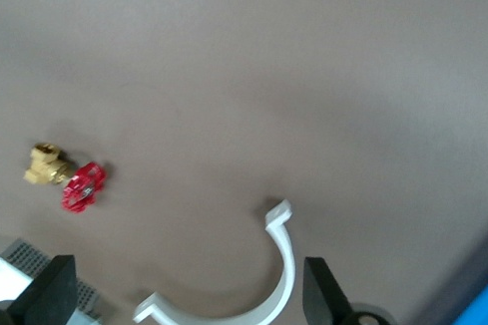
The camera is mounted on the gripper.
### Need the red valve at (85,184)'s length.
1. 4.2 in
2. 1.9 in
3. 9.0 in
2

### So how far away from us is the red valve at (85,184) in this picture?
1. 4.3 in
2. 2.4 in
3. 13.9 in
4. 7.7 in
3

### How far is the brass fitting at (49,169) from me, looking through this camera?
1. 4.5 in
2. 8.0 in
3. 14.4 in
3

